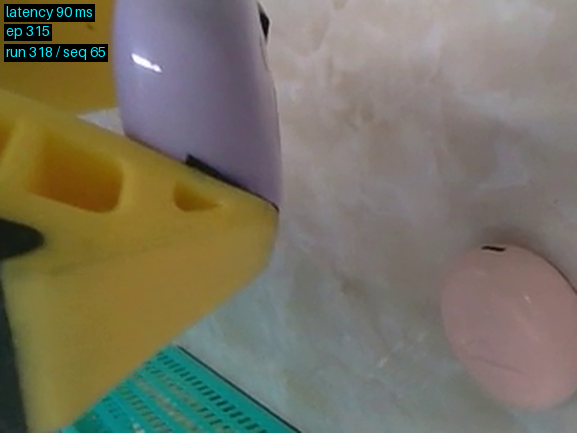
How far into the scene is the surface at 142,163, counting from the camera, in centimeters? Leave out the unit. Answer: 9.1
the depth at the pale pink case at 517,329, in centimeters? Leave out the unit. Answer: 18.3
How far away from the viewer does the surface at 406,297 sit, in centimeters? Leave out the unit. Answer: 26.2
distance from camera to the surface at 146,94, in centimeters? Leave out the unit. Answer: 9.6
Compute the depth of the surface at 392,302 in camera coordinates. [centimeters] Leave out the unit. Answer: 27.2
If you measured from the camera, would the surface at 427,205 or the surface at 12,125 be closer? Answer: surface at 12,125
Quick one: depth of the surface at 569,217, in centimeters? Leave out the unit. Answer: 17.5
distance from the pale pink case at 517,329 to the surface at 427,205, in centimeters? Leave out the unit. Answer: 5.9
